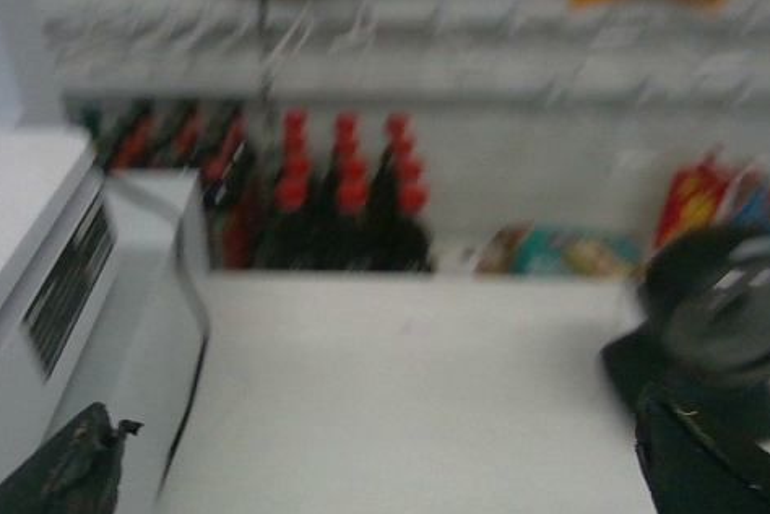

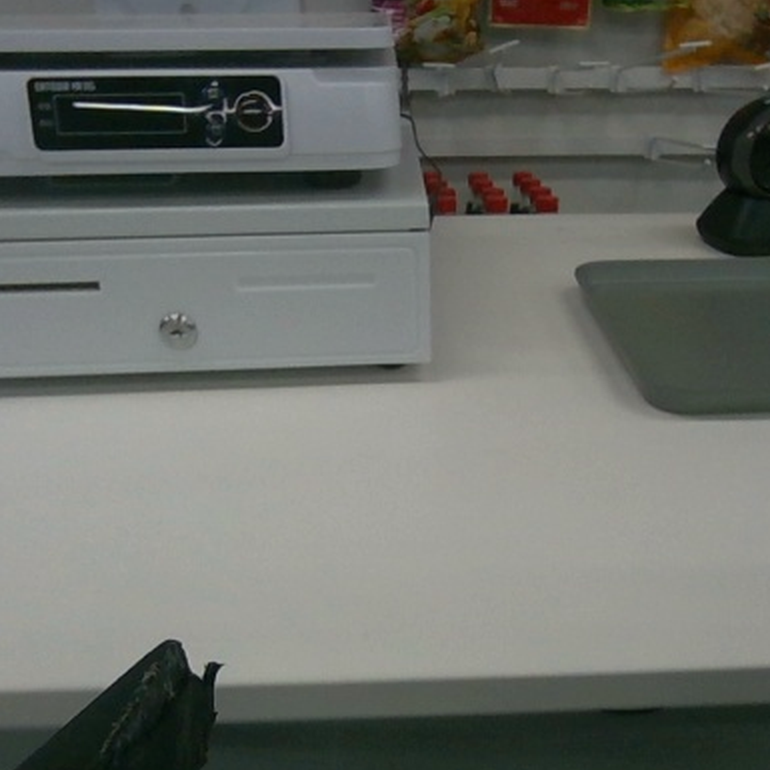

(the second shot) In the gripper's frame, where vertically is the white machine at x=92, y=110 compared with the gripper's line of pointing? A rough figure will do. Up: 2 centimetres
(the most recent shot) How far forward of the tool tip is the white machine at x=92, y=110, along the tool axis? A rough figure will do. 40 centimetres
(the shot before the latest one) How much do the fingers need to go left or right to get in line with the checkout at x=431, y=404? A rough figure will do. Right: 8 centimetres
